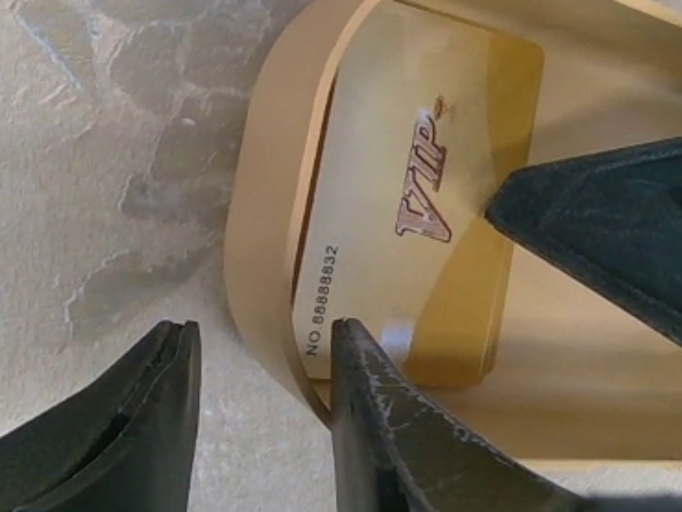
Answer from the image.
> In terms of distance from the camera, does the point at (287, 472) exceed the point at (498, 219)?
Yes
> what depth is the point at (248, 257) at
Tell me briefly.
About 15.5cm from the camera.
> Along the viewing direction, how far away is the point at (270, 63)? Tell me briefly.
Estimated at 15.7cm.
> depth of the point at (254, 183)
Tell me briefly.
Its depth is about 15.5cm.
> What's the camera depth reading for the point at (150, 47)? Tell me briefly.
Depth: 16.3cm.
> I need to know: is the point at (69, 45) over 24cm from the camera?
No
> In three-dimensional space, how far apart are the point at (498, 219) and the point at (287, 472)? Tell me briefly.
Somewhere around 8.0cm.
